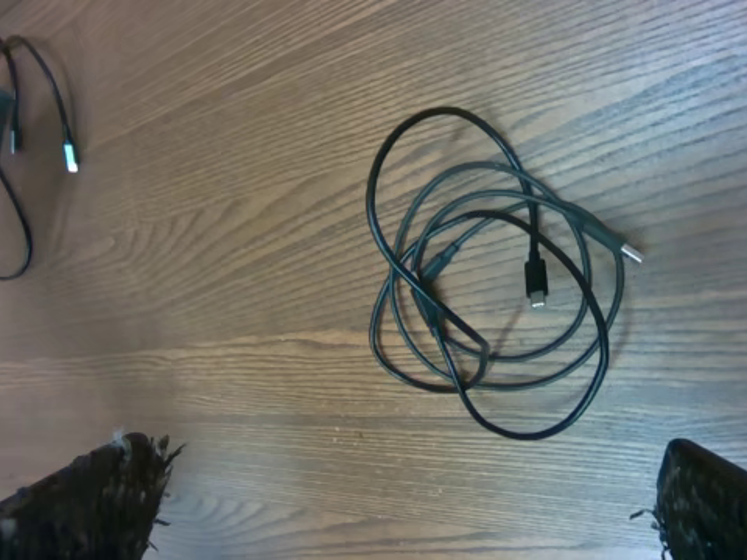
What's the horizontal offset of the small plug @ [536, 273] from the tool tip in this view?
Right 71 millimetres

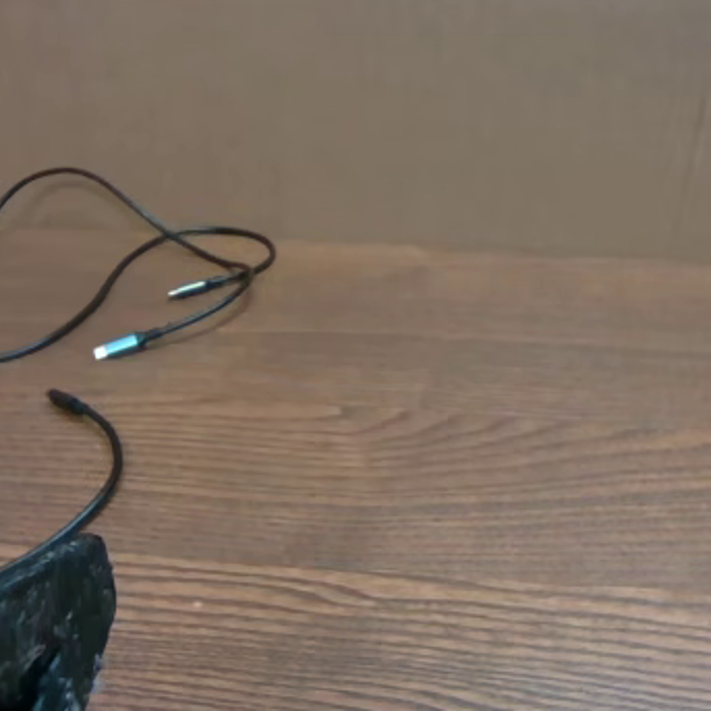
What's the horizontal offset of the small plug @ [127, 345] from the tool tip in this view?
Left 215 millimetres

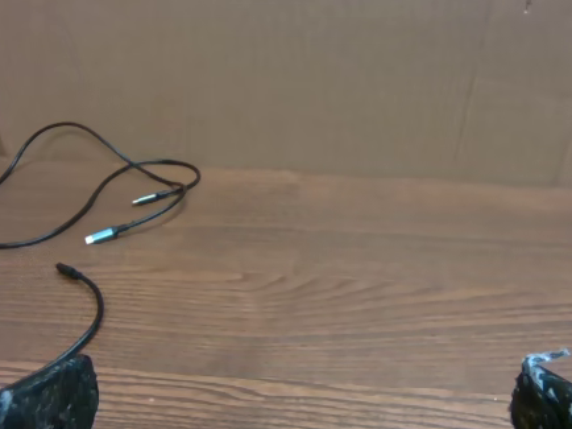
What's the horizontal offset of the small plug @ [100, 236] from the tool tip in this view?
Left 220 millimetres

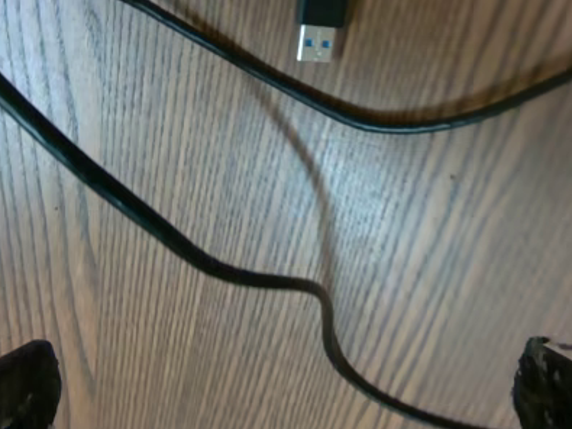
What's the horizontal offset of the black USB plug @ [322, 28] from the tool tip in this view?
Right 12 millimetres

